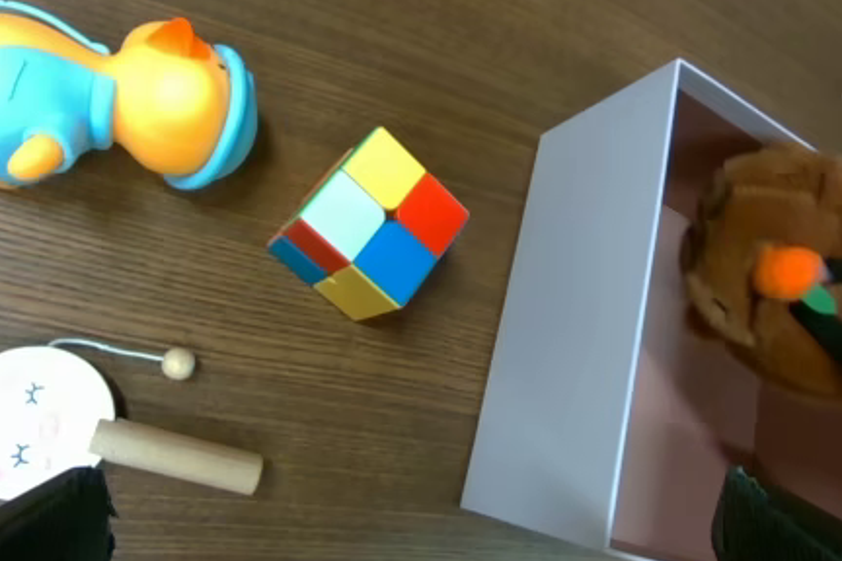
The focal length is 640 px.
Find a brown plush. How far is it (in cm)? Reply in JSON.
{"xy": [792, 195], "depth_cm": 24.3}
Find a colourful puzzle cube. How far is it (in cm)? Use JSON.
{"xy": [371, 232], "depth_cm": 22.9}
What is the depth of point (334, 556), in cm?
25.5
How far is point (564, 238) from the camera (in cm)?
28.3
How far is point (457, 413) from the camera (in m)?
0.289
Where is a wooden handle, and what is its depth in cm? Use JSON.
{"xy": [147, 448], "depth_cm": 21.7}
